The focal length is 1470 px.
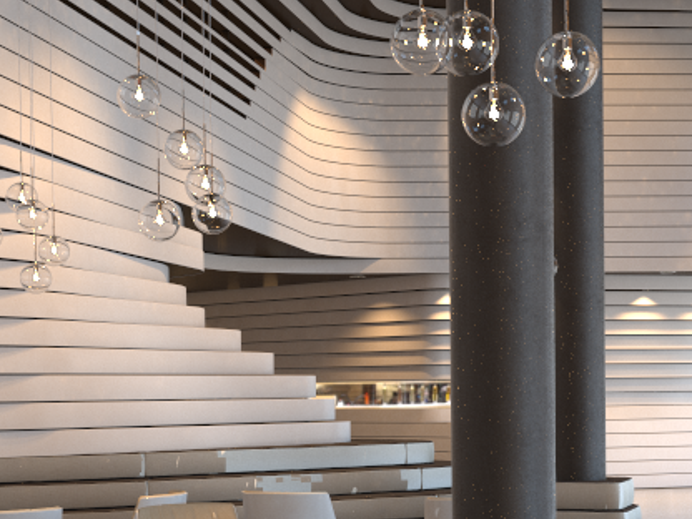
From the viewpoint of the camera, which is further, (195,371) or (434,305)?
(434,305)

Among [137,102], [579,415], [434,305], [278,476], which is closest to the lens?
[137,102]

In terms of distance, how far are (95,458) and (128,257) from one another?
1881 mm

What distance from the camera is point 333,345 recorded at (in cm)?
1894

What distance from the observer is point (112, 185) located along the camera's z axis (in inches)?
430

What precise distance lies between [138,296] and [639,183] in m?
8.41

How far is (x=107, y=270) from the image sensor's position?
35.0ft

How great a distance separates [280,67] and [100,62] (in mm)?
5140

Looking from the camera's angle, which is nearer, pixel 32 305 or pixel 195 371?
pixel 32 305

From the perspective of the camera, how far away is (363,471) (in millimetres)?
10606

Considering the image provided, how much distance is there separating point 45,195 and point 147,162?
1932mm

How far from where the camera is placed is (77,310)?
393 inches

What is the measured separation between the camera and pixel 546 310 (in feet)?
17.0

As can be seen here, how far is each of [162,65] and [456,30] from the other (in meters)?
8.64

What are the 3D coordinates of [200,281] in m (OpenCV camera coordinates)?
(-1.82, 0.30, 18.61)

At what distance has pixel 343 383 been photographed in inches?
765

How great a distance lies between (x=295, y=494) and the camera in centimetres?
789

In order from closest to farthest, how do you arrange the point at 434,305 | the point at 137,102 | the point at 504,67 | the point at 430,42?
the point at 430,42, the point at 504,67, the point at 137,102, the point at 434,305

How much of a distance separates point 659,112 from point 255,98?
5.47 meters

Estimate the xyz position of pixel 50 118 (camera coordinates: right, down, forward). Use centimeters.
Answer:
(-192, -90, 987)

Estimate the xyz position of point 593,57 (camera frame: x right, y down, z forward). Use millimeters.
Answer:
(639, -516, 3845)

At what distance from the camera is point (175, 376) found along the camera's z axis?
10.4m
